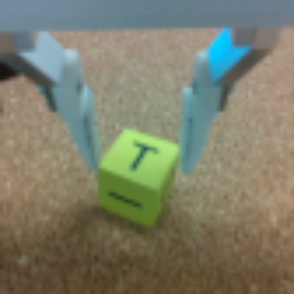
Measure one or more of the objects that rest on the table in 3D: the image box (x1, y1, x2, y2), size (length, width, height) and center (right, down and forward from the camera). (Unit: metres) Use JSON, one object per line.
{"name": "yellow-green letter cube", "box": [98, 130, 178, 228], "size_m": [0.035, 0.033, 0.037], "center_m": [-0.004, 0.018, 0.206]}

